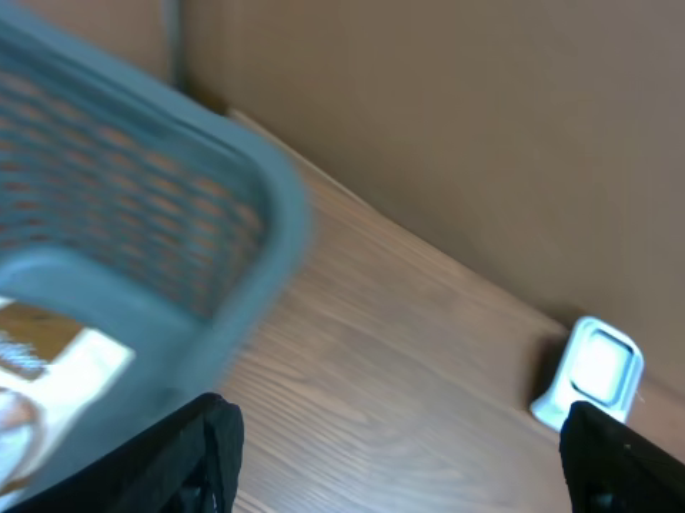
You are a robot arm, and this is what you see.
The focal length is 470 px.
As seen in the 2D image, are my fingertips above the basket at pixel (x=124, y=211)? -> No.
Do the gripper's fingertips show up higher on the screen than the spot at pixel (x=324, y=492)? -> Yes.
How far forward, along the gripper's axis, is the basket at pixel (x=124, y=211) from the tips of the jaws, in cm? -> 28.3 centimeters more.
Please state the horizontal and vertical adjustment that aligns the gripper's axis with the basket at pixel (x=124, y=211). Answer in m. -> Move the gripper 0.222 meters to the left and 0.059 meters down.
